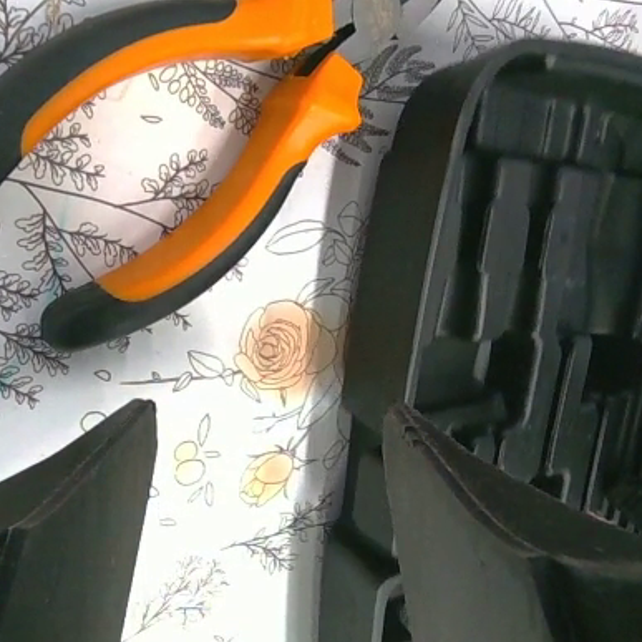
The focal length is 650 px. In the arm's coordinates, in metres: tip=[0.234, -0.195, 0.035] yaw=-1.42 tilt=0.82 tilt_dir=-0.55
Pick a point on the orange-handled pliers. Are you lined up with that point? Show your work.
Orange-handled pliers: at (287, 14)
Going straight down, the gripper lands at: (210, 381)
Error right in the picture: about 0.010 m
Error up in the picture: about 0.086 m
Picture right, in the arm's axes = (cos(yaw), sin(yaw)) = (cos(-1.42), sin(-1.42)) = (0.150, -0.989)
Picture up, in the arm's axes = (-sin(yaw), cos(yaw)) = (0.989, 0.150)
Move = error right * picture right + error up * picture up = 0.010 * (0.150, -0.989) + 0.086 * (0.989, 0.150) = (0.087, 0.003) m
Target = tip + move = (0.234, -0.195) + (0.087, 0.003) = (0.321, -0.192) m
Distance to move = sqrt(0.087^2 + 0.003^2) = 0.087 m
Lined up (within 0.02 m)? 0.087 >= 0.02, so no
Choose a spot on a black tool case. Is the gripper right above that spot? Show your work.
Black tool case: at (583, 299)
Going straight down, the gripper lands at: (210, 381)
Error right in the picture: about 0.143 m
Error up in the picture: about 0.007 m
Picture right, in the arm's axes = (cos(yaw), sin(yaw)) = (cos(-1.42), sin(-1.42)) = (0.150, -0.989)
Picture up, in the arm's axes = (-sin(yaw), cos(yaw)) = (0.989, 0.150)
Move = error right * picture right + error up * picture up = 0.143 * (0.150, -0.989) + 0.007 * (0.989, 0.150) = (0.028, -0.140) m
Target = tip + move = (0.234, -0.195) + (0.028, -0.140) = (0.262, -0.335) m
Distance to move = sqrt(0.028^2 + (-0.140)^2) = 0.143 m
Lined up (within 0.02 m)? 0.143 >= 0.02, so no
